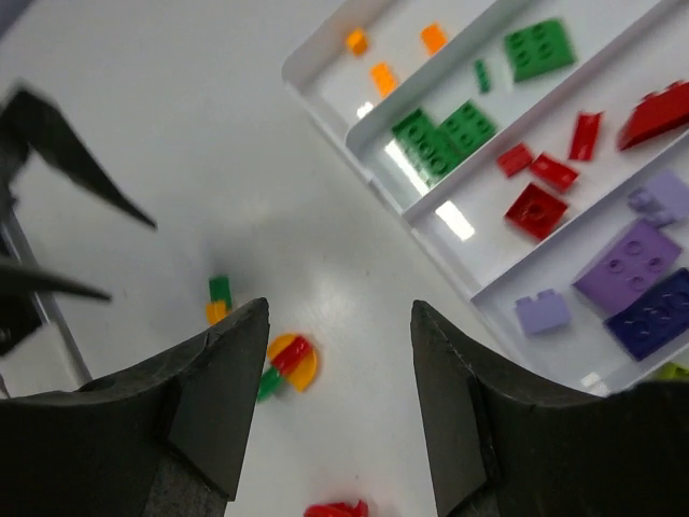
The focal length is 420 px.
### Pick the nearer of point (x=577, y=96) and point (x=98, y=143). Format: JSON
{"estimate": "point (x=577, y=96)"}

### Find the distance between point (x=176, y=96) and point (x=337, y=245). Report lengths in mm. Format: JSON
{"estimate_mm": 245}

### What's the 3D distance point (x=98, y=143) to point (x=417, y=209) (mm)? Format: JSON
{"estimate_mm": 373}

### distance point (x=280, y=381) and point (x=577, y=96)
Report lengths in mm. Format: JSON
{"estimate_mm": 328}

### the depth at point (x=280, y=381) (mm)? Format: JSON
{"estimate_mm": 358}

### Quick one: point (x=337, y=245) or point (x=176, y=96), which is farther out from the camera? Format: JSON
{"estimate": "point (x=176, y=96)"}

### distance camera point (x=417, y=209)
Report lengths in mm. Format: JSON
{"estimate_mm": 332}

